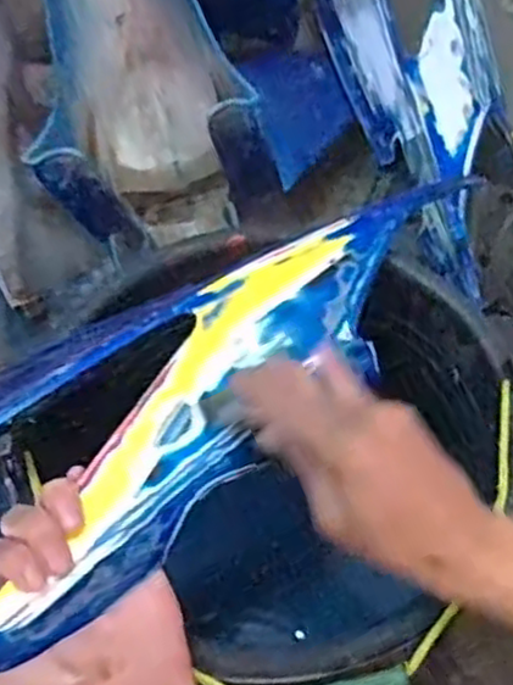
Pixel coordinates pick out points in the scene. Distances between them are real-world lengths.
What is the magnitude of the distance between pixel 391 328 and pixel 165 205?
37.9 centimetres

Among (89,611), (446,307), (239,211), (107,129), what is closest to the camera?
(89,611)

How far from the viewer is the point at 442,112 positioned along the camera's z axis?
33.50 inches

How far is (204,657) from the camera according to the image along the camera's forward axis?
473 millimetres

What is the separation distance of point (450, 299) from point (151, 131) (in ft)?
1.514

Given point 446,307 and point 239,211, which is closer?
point 446,307

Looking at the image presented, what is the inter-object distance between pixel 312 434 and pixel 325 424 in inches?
0.50

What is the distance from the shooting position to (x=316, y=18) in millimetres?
1050

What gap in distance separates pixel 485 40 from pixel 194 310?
0.568 metres

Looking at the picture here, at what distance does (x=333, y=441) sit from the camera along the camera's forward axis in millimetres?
418

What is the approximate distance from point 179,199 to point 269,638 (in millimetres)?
571

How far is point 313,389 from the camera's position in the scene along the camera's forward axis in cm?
46.9

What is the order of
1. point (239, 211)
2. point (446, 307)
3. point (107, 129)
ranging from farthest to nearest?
point (107, 129) → point (239, 211) → point (446, 307)

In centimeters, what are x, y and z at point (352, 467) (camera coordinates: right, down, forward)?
(4.9, 6.4, 41.2)

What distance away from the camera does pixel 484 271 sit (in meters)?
0.865

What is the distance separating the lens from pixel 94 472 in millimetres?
452

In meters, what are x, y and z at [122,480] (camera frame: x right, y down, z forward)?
(-0.072, 0.076, 0.449)

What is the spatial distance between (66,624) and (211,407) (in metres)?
0.141

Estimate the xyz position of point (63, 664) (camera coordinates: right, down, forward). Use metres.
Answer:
(-0.095, 0.159, 0.396)

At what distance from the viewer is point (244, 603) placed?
49.7cm

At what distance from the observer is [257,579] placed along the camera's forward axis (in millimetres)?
506
